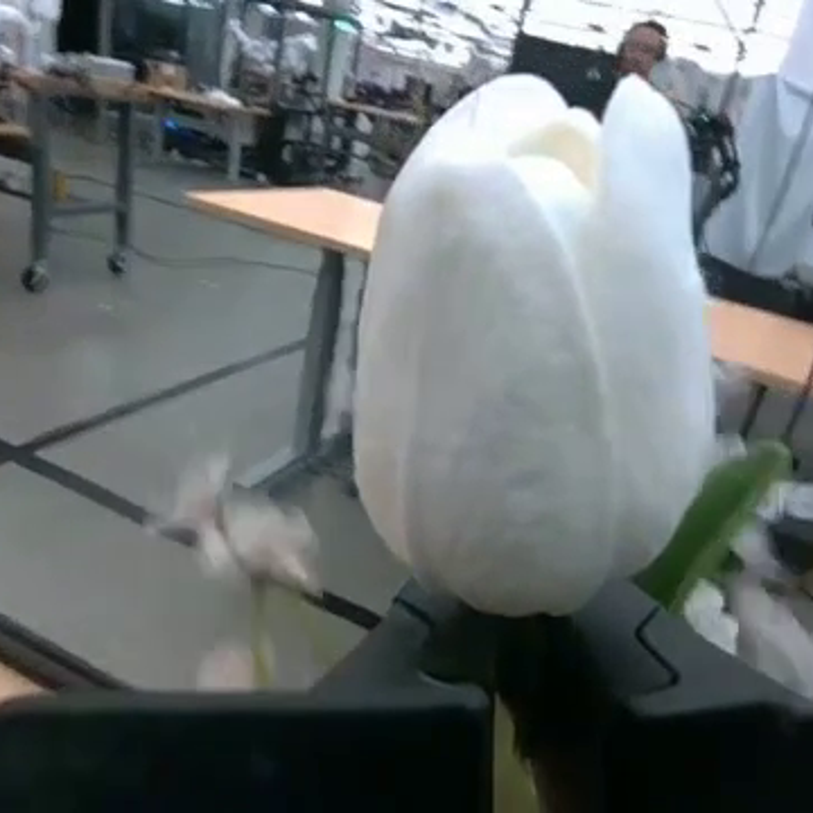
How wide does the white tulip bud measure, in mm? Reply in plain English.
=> Around 37 mm across.
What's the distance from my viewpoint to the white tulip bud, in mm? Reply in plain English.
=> Close to 70 mm.
